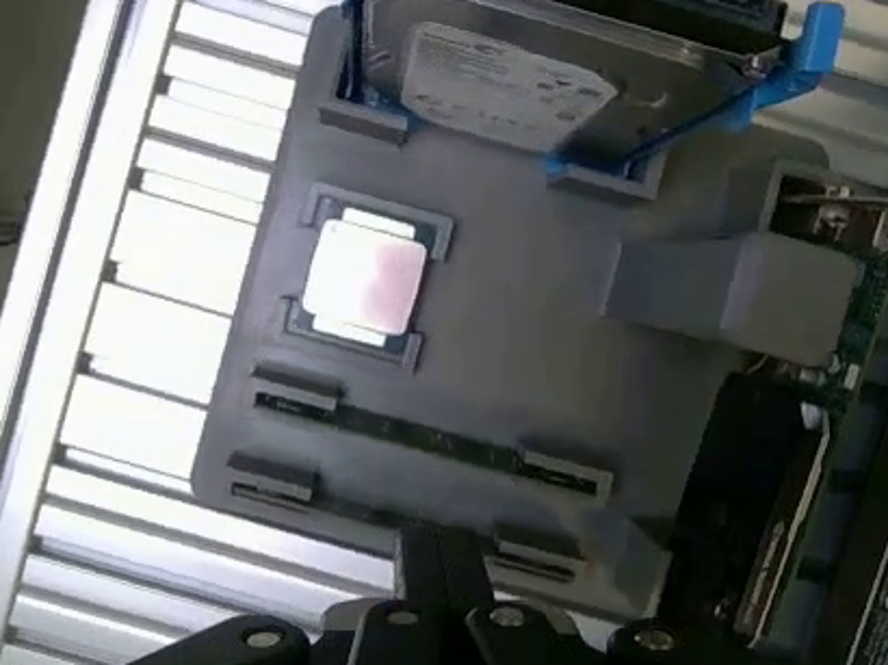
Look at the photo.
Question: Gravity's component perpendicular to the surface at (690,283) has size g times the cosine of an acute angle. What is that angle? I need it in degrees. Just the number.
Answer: 85

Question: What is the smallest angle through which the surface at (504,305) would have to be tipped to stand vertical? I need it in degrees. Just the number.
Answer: 89

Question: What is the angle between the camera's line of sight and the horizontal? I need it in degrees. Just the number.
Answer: 84

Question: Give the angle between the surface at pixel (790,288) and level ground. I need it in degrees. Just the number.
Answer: 4

